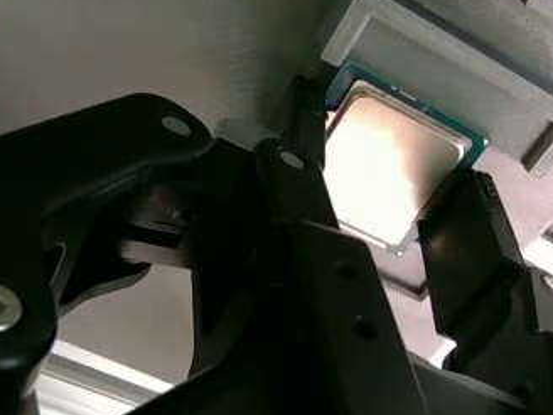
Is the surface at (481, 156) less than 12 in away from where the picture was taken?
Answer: yes
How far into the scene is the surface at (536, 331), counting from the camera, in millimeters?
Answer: 104 mm
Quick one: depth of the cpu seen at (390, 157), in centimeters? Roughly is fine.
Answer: 15 cm
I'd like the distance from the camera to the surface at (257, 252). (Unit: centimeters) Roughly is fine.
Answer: 10 cm
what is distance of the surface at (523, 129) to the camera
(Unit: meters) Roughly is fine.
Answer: 0.14 m
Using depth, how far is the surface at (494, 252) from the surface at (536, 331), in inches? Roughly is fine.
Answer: 1 in
